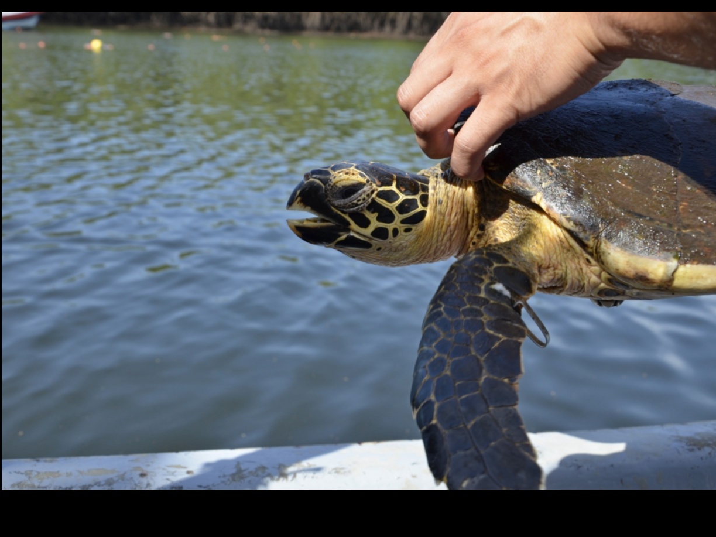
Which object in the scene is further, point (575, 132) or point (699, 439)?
point (699, 439)

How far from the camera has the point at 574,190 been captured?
178 centimetres

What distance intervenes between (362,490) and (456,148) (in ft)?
4.62

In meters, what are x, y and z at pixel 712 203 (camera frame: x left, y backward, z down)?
(-1.02, -1.73, -0.19)

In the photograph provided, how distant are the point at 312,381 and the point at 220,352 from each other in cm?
79

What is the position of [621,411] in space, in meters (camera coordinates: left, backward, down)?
(-1.83, -4.16, 0.99)

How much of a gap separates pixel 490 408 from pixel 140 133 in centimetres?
1130

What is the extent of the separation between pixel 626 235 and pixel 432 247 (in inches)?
26.8

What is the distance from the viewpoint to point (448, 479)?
131 cm

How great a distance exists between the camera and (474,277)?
5.86ft

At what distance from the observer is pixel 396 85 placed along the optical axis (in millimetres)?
18695

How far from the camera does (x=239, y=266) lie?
6.11 m

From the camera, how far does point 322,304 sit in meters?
5.45

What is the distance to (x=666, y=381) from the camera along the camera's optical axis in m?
4.50

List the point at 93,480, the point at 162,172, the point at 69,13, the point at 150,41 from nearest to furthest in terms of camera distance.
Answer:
1. the point at 93,480
2. the point at 162,172
3. the point at 150,41
4. the point at 69,13

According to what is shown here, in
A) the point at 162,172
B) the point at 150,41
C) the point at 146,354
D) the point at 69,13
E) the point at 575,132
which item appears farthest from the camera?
the point at 69,13

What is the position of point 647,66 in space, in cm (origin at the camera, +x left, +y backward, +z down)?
(-1020, -2114, -711)

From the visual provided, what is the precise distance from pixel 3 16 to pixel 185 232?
25.5 meters

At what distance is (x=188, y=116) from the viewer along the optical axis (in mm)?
13270

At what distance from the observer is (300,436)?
3847mm

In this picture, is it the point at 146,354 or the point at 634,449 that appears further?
the point at 146,354

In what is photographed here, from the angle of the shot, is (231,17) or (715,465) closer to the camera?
(715,465)

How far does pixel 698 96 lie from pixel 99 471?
254 cm
